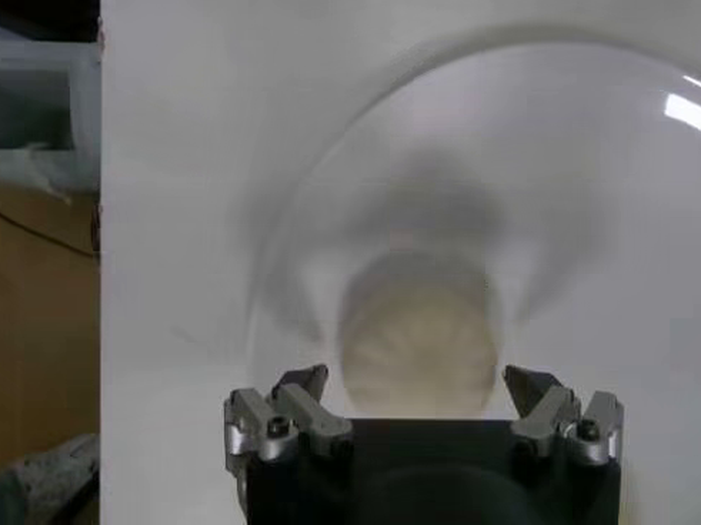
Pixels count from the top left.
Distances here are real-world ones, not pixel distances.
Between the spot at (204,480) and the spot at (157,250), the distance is 5.1 inches.
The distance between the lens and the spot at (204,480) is 10.6 inches.
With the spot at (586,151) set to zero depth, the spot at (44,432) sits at 31.5 inches.
